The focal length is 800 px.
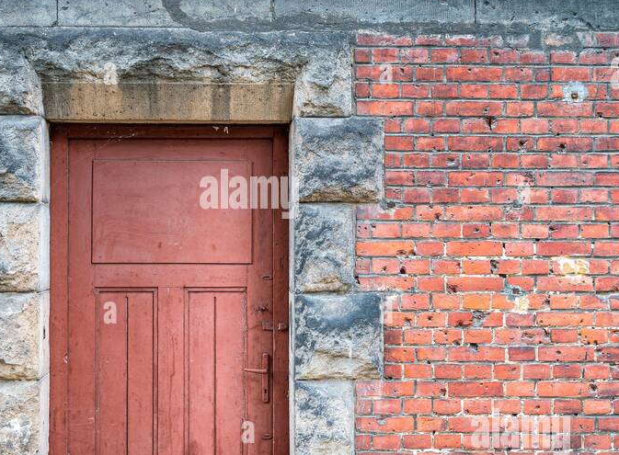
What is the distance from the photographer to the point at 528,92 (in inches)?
164

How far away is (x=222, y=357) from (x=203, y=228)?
0.69 m

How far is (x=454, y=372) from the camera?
406 cm

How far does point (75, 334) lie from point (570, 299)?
8.38ft

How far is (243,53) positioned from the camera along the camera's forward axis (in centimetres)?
402

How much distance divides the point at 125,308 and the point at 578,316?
233cm

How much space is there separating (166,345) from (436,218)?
155cm

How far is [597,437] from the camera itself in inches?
162

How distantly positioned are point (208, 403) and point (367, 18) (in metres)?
2.16

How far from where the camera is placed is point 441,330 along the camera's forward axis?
4.06 metres

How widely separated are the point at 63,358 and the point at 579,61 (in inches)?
121

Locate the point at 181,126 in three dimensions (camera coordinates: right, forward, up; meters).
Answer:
(-0.68, 4.23, 0.54)

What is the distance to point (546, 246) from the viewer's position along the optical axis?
413cm

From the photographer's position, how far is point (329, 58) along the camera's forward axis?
406cm

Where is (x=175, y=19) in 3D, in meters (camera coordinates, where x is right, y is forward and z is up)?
(-0.68, 4.03, 1.05)

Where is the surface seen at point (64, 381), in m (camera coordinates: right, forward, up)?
(-1.30, 4.14, -0.81)

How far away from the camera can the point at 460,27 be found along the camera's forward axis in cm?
415

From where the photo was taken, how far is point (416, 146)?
13.5ft
